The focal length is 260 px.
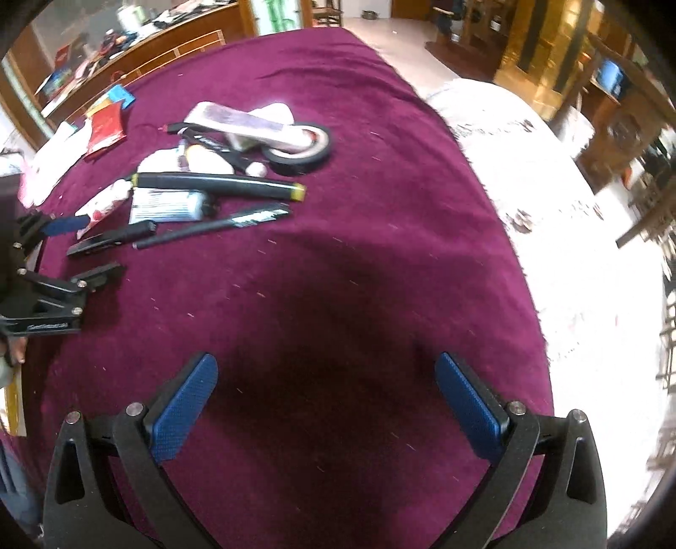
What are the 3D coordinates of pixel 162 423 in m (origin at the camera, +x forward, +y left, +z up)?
(0.059, 0.050, -0.045)

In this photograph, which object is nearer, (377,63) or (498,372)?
(498,372)

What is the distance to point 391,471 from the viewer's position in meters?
0.12

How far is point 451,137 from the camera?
0.21 meters

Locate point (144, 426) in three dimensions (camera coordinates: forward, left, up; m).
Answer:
(0.055, 0.055, -0.046)

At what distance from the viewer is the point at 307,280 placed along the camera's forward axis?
0.17 m

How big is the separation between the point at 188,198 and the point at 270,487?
21.4 cm

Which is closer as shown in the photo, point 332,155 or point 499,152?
point 332,155

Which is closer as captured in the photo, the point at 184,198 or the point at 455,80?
the point at 184,198

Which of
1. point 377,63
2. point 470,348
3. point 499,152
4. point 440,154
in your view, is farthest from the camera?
point 499,152

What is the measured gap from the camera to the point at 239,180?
180 mm

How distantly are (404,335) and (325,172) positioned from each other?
141 millimetres

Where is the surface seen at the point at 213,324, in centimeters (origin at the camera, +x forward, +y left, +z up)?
(16.2, 7.5, -3.2)

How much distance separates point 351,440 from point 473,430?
3.21 inches

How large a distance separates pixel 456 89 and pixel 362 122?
529 millimetres

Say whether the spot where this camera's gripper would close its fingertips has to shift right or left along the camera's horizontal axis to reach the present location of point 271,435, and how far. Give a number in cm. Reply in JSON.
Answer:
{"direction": "left", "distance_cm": 3.3}

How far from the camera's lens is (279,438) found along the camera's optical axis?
13.2 cm

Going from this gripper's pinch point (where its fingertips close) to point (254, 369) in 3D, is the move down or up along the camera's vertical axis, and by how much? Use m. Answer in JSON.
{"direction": "down", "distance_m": 0.021}

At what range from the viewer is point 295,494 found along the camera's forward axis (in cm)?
11.7

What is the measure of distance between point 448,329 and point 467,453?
3.32 inches

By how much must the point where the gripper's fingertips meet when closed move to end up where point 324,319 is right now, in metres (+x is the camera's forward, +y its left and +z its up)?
(0.028, 0.002, 0.011)

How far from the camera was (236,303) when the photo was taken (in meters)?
0.17

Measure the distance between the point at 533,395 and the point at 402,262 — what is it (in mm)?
137

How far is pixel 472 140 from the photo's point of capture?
1.464ft

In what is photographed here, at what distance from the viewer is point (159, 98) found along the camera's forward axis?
32.5cm

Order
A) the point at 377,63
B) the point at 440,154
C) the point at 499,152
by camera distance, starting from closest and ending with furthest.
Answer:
the point at 440,154
the point at 377,63
the point at 499,152

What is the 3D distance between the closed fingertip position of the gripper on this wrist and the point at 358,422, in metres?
0.05
